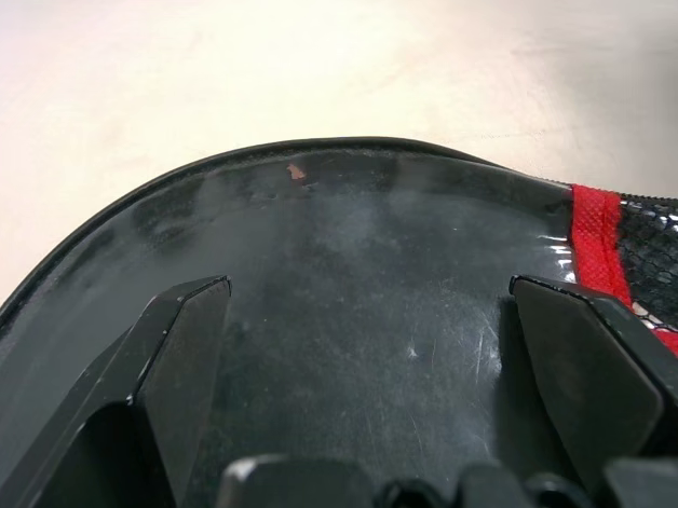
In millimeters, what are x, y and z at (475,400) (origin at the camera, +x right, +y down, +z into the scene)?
(29, 32, 91)

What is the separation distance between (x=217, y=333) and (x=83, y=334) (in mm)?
44

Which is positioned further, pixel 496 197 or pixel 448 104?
pixel 448 104

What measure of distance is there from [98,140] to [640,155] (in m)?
0.216

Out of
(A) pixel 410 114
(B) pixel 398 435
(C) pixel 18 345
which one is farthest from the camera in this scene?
(A) pixel 410 114

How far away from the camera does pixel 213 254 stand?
0.125m

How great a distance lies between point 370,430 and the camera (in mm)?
91

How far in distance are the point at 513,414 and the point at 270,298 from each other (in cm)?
6.3

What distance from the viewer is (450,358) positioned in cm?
9.8

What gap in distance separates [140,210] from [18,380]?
57mm

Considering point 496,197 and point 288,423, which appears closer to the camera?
point 288,423

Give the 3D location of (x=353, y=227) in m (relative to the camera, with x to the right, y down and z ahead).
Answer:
(0.004, -0.008, 0.124)

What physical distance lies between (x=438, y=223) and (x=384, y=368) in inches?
1.76

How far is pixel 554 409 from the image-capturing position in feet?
0.269

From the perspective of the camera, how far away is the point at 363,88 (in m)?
0.191

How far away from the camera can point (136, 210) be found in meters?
0.135

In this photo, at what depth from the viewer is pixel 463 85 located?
0.185 meters

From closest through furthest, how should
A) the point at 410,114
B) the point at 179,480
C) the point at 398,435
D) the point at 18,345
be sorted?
the point at 179,480, the point at 398,435, the point at 18,345, the point at 410,114

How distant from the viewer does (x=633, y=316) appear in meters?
0.071

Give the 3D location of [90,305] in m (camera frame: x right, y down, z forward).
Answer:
(-0.069, 0.014, 0.117)

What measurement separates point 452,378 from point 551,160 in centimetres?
9.5

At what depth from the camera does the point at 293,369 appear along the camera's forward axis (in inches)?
3.89

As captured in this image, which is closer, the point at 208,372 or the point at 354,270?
the point at 208,372
